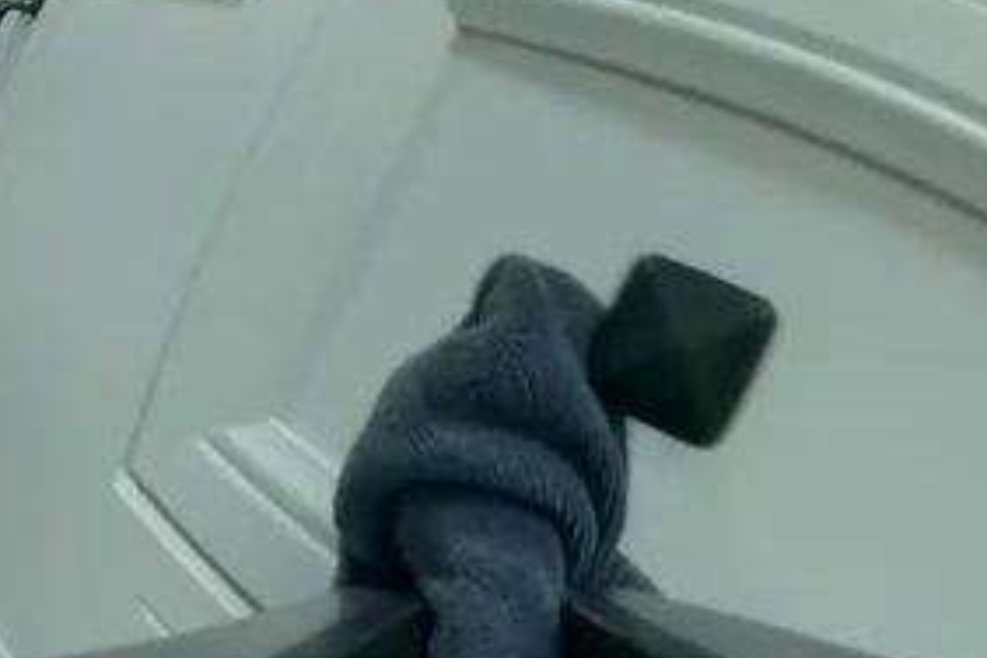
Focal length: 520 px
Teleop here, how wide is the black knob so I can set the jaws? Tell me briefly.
Roughly 2.9 cm.
